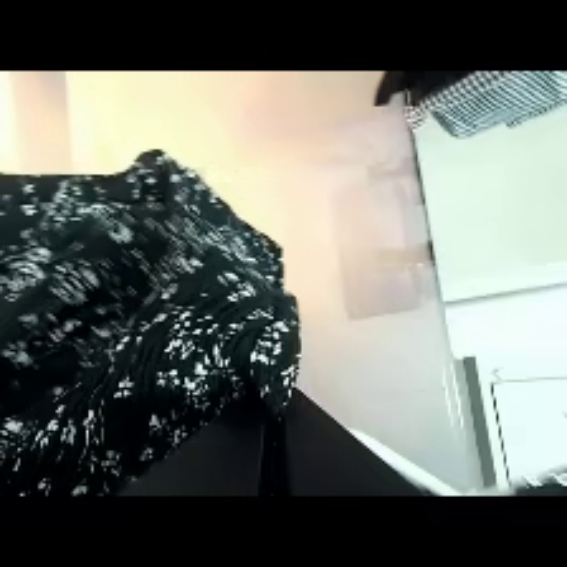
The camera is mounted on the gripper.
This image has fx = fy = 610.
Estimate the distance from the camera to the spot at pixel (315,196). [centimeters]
72.6 cm
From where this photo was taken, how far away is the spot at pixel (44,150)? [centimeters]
43.8 cm
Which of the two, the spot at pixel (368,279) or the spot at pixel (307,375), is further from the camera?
the spot at pixel (368,279)
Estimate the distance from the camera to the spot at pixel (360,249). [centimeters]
78.7 cm
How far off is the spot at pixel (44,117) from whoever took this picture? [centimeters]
44.4 cm
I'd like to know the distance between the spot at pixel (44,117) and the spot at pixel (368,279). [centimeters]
46.7 cm
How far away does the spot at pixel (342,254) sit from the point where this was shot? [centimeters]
75.0 cm
